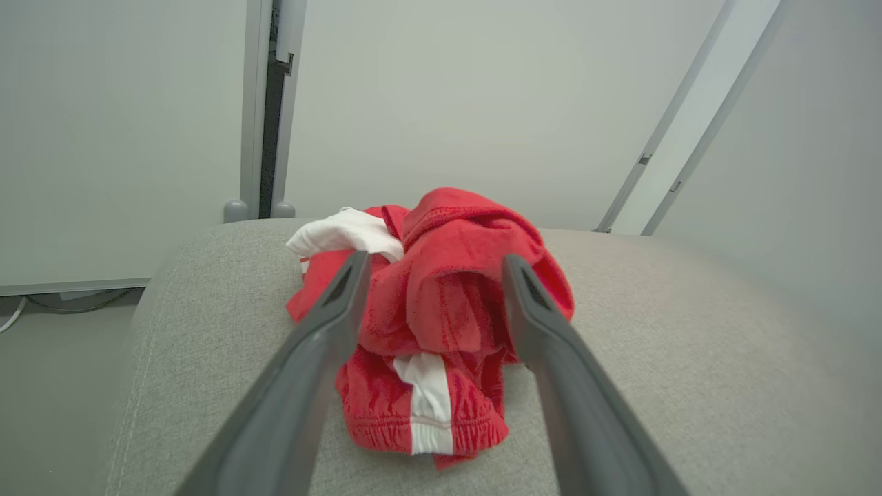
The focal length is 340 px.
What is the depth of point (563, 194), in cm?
97.9
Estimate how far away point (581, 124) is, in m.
0.849
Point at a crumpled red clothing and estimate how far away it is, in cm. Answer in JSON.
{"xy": [448, 304], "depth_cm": 13.4}
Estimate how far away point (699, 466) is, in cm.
21.3
